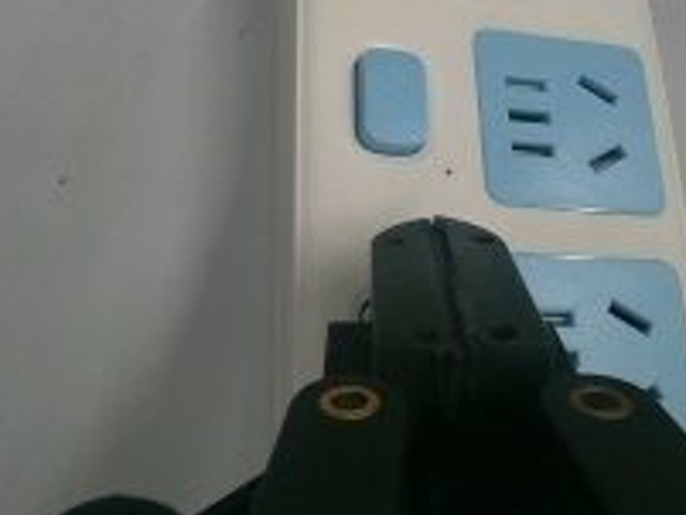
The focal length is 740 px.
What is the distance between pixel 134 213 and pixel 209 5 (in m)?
0.049

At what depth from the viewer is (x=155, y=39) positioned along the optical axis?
0.493ft

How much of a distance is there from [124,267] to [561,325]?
0.077 metres

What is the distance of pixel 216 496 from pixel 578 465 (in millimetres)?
82

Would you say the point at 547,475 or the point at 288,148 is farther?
the point at 288,148

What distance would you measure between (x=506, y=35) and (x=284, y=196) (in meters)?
0.050

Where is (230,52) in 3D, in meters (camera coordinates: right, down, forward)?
(-0.023, -0.043, 0.153)

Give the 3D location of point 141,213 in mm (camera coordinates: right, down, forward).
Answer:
(-38, -8, 140)

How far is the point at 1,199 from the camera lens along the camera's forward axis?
0.443ft

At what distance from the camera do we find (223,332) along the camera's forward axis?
0.136 m

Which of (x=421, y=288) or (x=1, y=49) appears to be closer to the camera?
(x=421, y=288)

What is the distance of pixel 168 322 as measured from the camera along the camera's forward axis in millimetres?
135

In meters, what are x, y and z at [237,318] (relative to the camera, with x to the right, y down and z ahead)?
(-0.019, 0.011, 0.138)

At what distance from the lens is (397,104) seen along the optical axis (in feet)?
0.401

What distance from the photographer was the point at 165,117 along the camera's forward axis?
0.146 meters

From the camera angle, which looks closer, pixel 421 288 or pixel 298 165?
pixel 421 288

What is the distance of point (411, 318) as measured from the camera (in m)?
0.080

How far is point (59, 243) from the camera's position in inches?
5.31

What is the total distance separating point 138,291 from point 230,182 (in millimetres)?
27

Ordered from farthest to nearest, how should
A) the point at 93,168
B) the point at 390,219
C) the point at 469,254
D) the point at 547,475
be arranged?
the point at 93,168 > the point at 390,219 > the point at 469,254 > the point at 547,475

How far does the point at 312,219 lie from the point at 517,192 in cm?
3.5

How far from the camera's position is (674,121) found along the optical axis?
173mm

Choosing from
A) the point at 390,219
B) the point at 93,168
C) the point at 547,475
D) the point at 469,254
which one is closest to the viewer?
the point at 547,475
